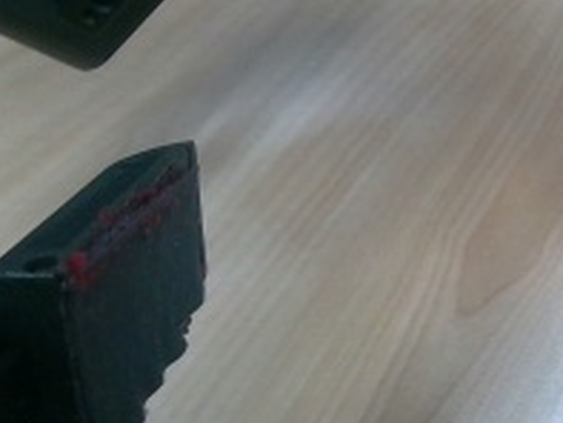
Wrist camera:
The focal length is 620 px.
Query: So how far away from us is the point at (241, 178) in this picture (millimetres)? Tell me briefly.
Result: The distance from the camera to the point at (241, 178) is 221 mm.
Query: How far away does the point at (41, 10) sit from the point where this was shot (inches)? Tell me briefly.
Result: Seen from the camera, the point at (41, 10) lies at a depth of 4.9 in.
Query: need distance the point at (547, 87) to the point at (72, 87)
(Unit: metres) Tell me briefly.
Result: The Euclidean distance from the point at (547, 87) to the point at (72, 87) measures 0.184 m.
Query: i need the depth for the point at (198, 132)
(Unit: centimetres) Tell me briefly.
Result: Measured from the camera, the point at (198, 132) is 23.2 cm away.
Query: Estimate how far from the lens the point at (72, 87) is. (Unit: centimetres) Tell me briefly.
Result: Relative to the camera, the point at (72, 87) sits at a depth of 24.7 cm.
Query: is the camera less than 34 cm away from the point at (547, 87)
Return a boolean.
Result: True
